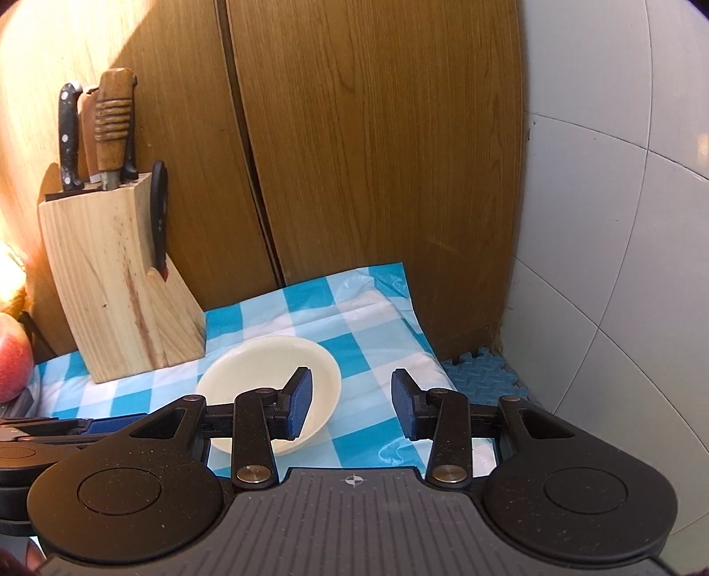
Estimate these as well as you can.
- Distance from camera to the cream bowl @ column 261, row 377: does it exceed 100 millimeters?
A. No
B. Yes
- B
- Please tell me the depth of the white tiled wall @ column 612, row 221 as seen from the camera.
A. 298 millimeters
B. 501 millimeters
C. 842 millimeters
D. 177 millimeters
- A
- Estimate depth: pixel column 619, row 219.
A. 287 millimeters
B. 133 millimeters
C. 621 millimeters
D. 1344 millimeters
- A
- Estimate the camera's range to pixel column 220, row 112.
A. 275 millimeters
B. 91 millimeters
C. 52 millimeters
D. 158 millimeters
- A
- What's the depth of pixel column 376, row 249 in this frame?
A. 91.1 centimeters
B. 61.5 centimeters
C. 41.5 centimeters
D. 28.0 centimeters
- C
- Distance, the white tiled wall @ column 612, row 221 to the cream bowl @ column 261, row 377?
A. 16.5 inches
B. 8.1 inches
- A
